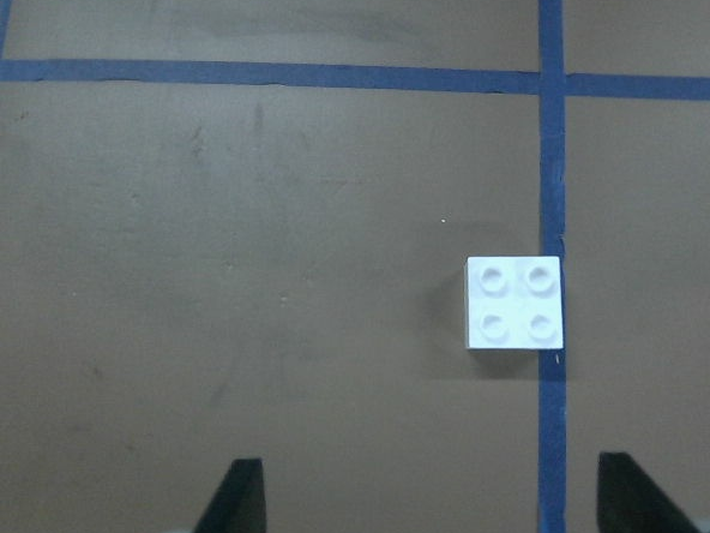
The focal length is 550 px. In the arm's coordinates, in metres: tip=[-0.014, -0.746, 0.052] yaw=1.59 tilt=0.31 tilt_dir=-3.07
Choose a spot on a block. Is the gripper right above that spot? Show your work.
Block: pixel (512, 293)
Spot straight below the gripper: (422, 456)
Error right in the picture ~ 0.032 m
Error up in the picture ~ 0.056 m
Picture right, in the arm's axes = (cos(yaw), sin(yaw)) = (cos(1.59), sin(1.59)) = (-0.019, 1.000)
Picture up, in the arm's axes = (-sin(yaw), cos(yaw)) = (-1.000, -0.019)
Move = error right * picture right + error up * picture up = 0.032 * (-0.019, 1.000) + 0.056 * (-1.000, -0.019) = (-0.057, 0.031) m
Target = tip + move = (-0.014, -0.746) + (-0.057, 0.031) = (-0.071, -0.715) m
Length of the move = sqrt((-0.057)**2 + 0.031**2) = 0.065 m
Lined up (within 0.02 m)? 0.065 >= 0.02, so no
